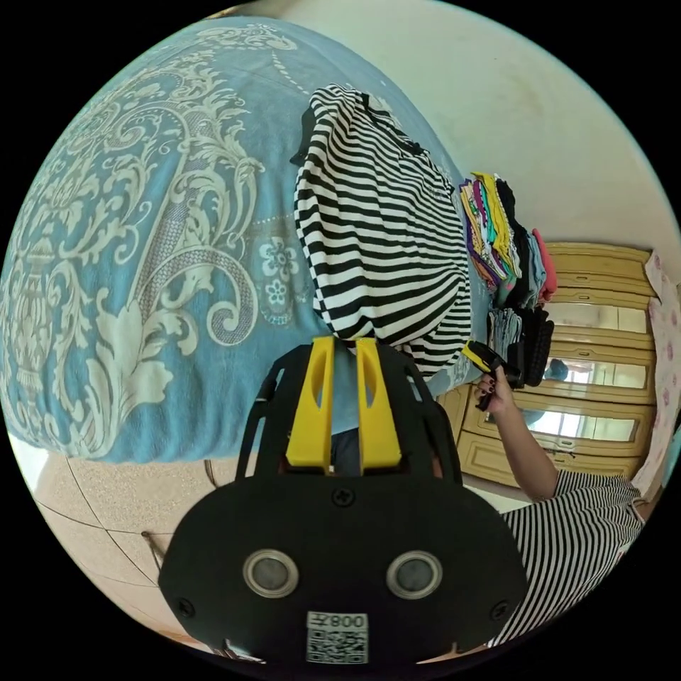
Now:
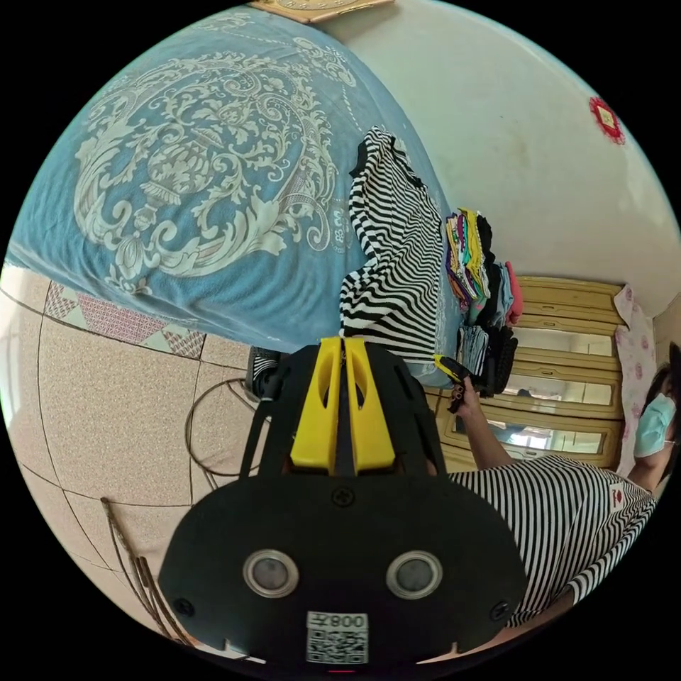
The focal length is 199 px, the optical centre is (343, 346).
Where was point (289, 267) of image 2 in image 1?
[188, 409]
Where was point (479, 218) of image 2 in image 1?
[498, 183]
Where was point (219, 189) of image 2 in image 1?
[61, 336]
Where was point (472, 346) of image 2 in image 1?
[504, 333]
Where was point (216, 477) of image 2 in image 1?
hidden
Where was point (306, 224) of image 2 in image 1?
[201, 307]
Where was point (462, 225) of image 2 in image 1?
[479, 193]
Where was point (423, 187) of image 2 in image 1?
[424, 153]
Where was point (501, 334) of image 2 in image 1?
[535, 317]
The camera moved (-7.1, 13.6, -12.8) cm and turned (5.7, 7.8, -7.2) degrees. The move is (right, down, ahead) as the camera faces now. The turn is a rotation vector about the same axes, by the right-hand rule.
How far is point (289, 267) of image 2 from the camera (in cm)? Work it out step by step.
Match in image 1: (188, 409)
Lens distortion: too large to triangulate
Depth ≈ 22.6 cm
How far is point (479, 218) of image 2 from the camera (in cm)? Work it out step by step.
Match in image 1: (498, 183)
Lens distortion: too large to triangulate
Depth ≈ 77.9 cm
